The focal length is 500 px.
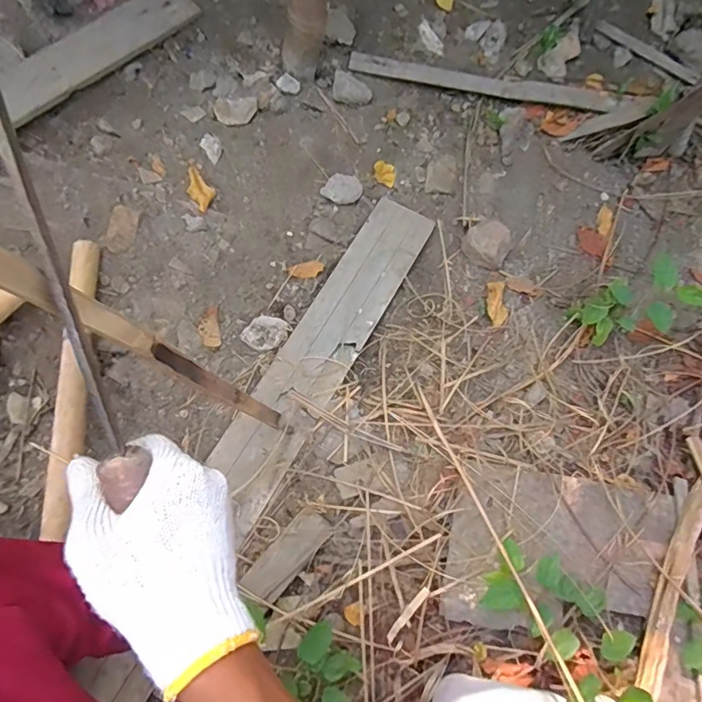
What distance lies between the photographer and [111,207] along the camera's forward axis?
81.3 centimetres

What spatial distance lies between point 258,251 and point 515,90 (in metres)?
0.568

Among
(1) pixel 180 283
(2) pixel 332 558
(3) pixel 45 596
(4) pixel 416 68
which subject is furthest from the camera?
(4) pixel 416 68

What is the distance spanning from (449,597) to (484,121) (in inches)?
32.10

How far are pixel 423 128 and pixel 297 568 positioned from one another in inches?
30.56

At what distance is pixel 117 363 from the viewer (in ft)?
2.551

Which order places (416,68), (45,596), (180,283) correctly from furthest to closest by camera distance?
(416,68) → (180,283) → (45,596)

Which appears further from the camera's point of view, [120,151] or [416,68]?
[416,68]

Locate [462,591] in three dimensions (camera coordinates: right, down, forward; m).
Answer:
(0.153, 0.328, 0.688)

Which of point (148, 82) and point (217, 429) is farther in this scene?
point (148, 82)

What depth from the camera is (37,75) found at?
33.17 inches

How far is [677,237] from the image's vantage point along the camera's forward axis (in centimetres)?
92.0

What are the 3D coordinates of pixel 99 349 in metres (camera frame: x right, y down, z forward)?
(-0.383, -0.002, 0.766)

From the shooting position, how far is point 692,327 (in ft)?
2.793

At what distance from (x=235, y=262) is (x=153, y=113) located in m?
0.310

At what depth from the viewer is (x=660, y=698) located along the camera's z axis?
2.029 feet

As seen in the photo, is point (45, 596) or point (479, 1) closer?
point (45, 596)

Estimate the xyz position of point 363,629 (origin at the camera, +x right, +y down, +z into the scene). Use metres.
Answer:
(0.016, 0.370, 0.672)

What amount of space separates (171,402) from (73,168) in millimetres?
438

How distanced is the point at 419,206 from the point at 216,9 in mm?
526

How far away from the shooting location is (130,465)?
0.292 m

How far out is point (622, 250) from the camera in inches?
35.53

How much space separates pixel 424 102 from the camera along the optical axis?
37.11 inches
